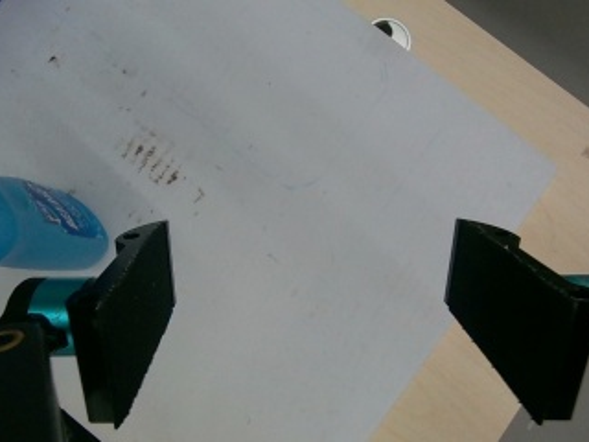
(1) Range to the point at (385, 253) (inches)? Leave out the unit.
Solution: 16.3
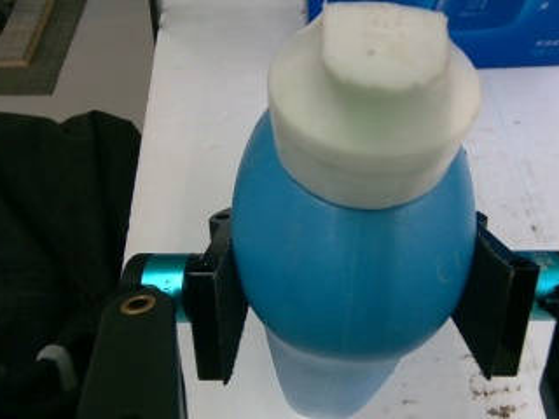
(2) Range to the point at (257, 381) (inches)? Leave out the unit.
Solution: 9.2
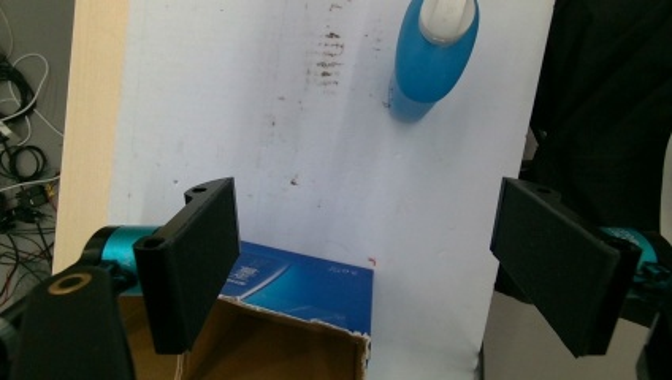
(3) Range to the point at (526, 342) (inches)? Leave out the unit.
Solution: 33.9
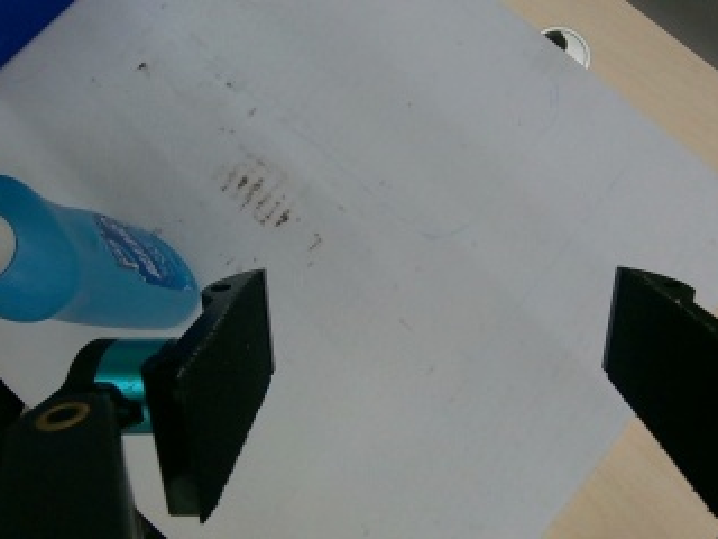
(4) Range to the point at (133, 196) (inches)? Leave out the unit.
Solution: 16.1
